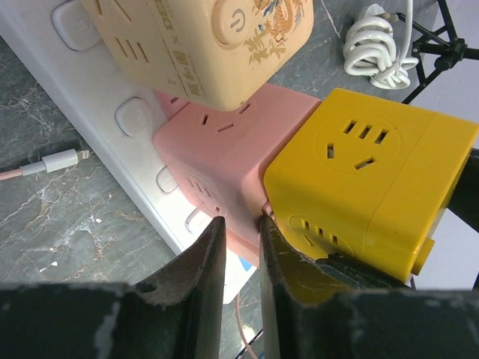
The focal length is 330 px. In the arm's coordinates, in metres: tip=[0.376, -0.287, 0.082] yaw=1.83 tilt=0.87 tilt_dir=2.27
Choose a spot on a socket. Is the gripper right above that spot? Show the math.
Socket: at (363, 172)
Going straight down, the gripper lands at: (208, 202)
Offset right in the image ≈ 0.017 m
Offset up in the image ≈ 0.037 m
Image right, in the arm's axes = (cos(yaw), sin(yaw)) = (cos(1.83), sin(1.83)) = (-0.256, 0.967)
Image up, in the arm's axes = (-sin(yaw), cos(yaw)) = (-0.967, -0.256)
Move = offset right · image right + offset up · image up = 0.017 · (-0.256, 0.967) + 0.037 · (-0.967, -0.256) = (-0.040, 0.007) m
Target = tip + move = (0.376, -0.287) + (-0.040, 0.007) = (0.336, -0.280) m
Length of the move = √((-0.040)² + 0.007²) = 0.041 m
Lined up (within 0.02 m)? 0.041 ≥ 0.02, so no
